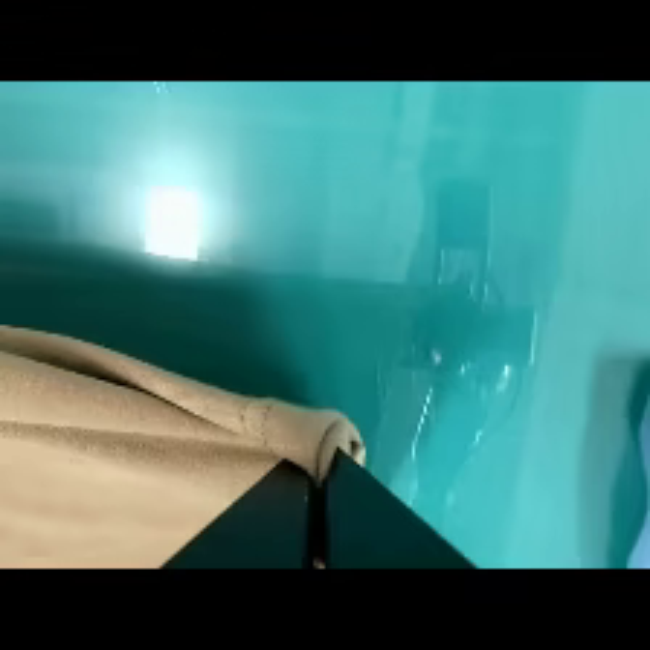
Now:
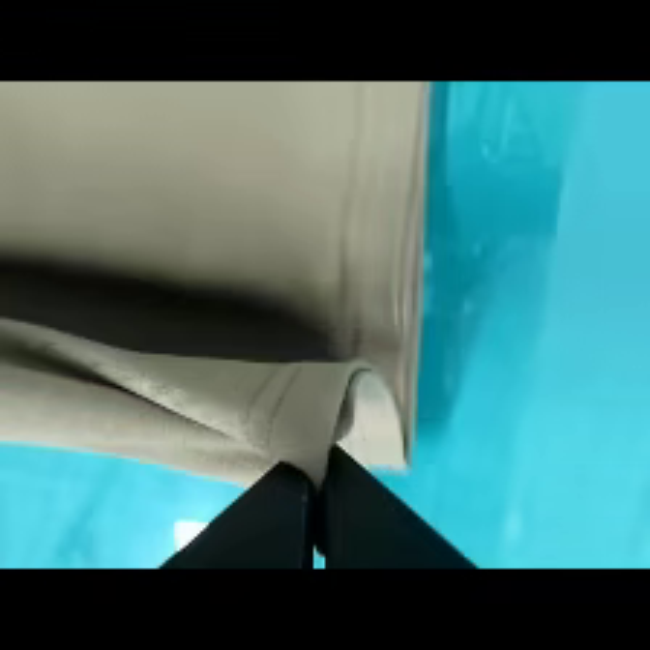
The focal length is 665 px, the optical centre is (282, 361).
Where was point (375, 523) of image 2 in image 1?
on the gripper
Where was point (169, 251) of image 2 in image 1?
out of view
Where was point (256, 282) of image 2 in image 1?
out of view
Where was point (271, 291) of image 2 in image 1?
out of view
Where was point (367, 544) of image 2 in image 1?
on the gripper
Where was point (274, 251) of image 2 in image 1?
out of view
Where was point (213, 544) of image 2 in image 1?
on the gripper
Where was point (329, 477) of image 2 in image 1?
on the gripper
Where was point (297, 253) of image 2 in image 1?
out of view
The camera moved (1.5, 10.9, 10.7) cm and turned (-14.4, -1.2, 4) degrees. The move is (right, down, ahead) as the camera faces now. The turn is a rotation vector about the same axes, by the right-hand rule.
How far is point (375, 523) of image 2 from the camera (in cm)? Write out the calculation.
In image 1: it moves with the camera, so can't triangulate
Depth by eye ≈ 12.0 cm
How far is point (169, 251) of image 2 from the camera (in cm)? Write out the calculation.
In image 1: out of view, so can't triangulate
Depth by eye ≈ 25.4 cm
